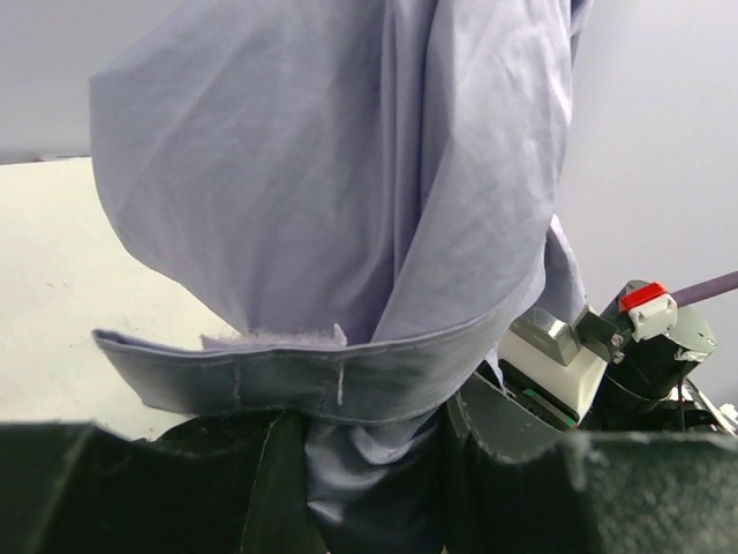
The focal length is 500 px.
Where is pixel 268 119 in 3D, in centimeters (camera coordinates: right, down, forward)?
(-1.7, -2.7, 8.7)

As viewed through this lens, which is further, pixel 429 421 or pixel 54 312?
pixel 54 312

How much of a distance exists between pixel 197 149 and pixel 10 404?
0.493 meters

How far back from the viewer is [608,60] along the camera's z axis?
0.604m

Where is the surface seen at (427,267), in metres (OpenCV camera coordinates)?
(0.010, -0.002, 0.081)

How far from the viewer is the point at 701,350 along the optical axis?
0.855 ft

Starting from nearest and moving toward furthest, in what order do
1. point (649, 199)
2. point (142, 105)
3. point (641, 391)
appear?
point (142, 105)
point (641, 391)
point (649, 199)

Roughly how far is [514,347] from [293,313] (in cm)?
18.9

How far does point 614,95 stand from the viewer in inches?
24.45

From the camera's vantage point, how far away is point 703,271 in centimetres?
71.3

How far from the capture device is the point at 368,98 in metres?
0.081

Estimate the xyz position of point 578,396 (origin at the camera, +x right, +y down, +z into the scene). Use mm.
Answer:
(108, 61, 248)

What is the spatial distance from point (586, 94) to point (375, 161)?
64.5cm

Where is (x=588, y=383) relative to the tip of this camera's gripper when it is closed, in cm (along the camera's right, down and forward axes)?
(10.9, 3.7, 10.3)

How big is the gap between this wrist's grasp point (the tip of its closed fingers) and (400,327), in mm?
67

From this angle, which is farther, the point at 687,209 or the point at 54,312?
the point at 687,209

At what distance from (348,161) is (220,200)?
0.026 meters

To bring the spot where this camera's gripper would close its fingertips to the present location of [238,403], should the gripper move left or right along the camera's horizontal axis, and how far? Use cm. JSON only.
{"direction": "left", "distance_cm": 2.9}

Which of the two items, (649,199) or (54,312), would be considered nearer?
(54,312)

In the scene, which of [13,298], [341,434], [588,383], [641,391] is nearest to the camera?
[341,434]

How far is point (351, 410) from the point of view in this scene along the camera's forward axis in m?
0.085

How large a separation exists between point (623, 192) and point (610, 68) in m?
0.166

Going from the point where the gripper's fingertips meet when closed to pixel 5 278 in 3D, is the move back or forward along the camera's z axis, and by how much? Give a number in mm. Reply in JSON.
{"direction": "forward", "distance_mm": 395}

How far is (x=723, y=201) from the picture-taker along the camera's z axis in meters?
0.668

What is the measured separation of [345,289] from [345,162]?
2.2 cm

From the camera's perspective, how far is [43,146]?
2.252ft

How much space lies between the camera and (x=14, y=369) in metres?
0.489
